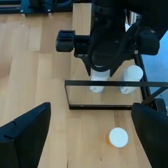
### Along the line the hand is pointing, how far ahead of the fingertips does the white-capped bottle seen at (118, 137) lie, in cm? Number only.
19.8

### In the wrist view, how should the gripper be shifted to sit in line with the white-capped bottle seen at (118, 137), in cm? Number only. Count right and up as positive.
+8.6, -18.2

